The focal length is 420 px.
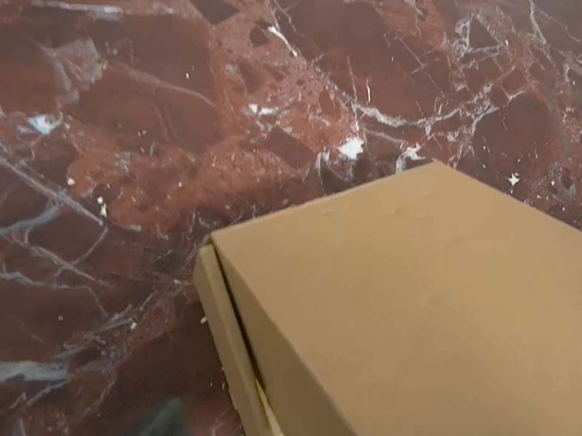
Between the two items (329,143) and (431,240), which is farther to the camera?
(329,143)

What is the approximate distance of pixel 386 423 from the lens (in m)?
0.12

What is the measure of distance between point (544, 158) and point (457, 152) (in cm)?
11.0

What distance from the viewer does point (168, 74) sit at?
0.28 m

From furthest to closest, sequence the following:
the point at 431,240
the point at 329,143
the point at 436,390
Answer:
1. the point at 329,143
2. the point at 431,240
3. the point at 436,390

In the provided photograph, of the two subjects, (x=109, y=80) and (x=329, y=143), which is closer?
(x=109, y=80)

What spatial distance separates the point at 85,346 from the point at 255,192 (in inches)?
4.21

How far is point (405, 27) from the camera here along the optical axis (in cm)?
36.0

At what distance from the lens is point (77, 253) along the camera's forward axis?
0.761ft

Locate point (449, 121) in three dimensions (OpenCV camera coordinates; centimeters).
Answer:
(13.6, -7.8, 33.7)

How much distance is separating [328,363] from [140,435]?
0.205ft

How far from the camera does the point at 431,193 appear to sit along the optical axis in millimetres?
223

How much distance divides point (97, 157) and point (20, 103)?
1.68 inches

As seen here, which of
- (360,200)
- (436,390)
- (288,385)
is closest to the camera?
(436,390)

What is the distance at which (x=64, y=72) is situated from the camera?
0.855ft

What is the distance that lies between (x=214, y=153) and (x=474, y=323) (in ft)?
0.59

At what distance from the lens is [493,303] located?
152 millimetres

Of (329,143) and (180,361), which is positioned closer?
(180,361)

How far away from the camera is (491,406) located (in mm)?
119

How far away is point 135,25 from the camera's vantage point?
0.28 metres

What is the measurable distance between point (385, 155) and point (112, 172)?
0.561 ft

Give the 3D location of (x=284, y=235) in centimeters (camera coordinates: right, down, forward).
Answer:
(-0.1, 0.7, 19.7)

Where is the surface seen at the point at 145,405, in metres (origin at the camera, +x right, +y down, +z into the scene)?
(-0.061, 0.078, 0.218)
